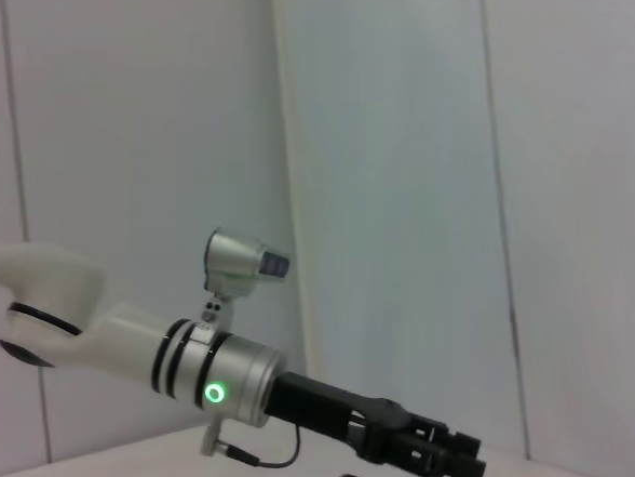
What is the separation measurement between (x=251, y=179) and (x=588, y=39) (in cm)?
45.7

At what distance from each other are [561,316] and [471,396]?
0.524 ft

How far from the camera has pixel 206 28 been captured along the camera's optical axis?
0.862 meters

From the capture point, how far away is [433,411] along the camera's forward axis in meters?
0.826

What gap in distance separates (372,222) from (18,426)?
19.01 inches

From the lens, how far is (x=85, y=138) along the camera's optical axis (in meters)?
0.777

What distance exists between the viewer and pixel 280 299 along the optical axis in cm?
93.4

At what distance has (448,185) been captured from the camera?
2.528 feet

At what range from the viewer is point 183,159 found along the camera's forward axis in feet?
2.773

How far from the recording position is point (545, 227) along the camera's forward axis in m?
0.683

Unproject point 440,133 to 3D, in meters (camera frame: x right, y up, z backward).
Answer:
(0.145, 0.124, -0.772)

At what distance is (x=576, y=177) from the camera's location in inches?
25.72

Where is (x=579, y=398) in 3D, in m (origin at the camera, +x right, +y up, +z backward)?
(0.266, -0.163, -0.670)

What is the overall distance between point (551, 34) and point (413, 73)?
0.177m

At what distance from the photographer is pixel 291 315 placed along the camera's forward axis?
94.6cm

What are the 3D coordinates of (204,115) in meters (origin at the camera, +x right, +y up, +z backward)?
(-0.148, 0.162, -0.862)

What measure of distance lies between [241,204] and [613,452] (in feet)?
1.745

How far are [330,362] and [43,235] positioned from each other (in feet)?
1.438
